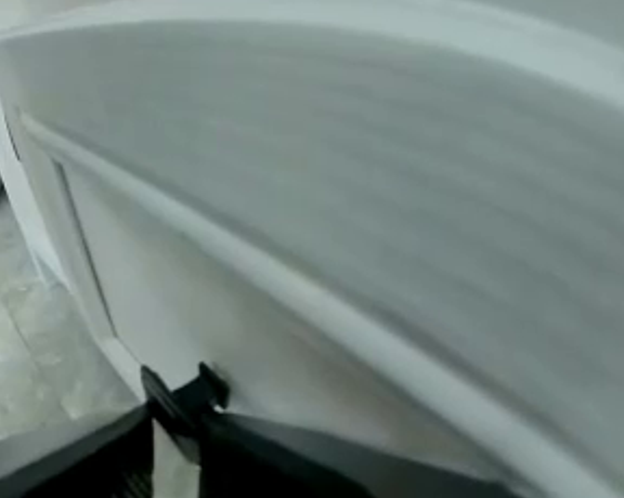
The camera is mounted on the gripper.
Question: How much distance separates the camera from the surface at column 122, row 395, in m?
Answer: 0.572 m

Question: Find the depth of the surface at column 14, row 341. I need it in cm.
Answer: 58.8 cm

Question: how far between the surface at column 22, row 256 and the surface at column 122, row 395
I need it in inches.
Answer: 27.3 in

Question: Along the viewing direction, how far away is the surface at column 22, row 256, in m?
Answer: 0.814 m

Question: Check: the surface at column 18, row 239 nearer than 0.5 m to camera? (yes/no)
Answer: no

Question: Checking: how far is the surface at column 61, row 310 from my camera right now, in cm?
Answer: 69.3 cm

